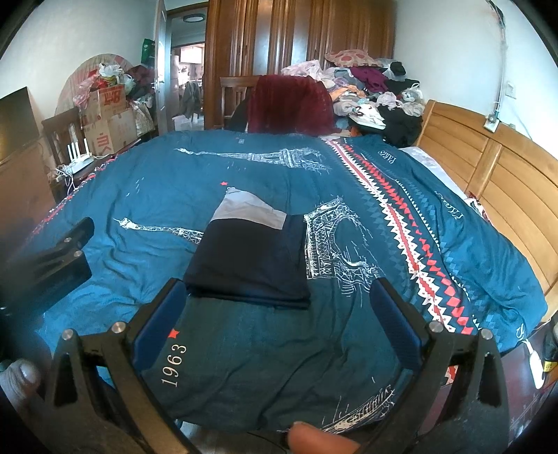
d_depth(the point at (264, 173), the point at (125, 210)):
277 mm
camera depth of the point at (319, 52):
1642 mm
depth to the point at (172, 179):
784 mm
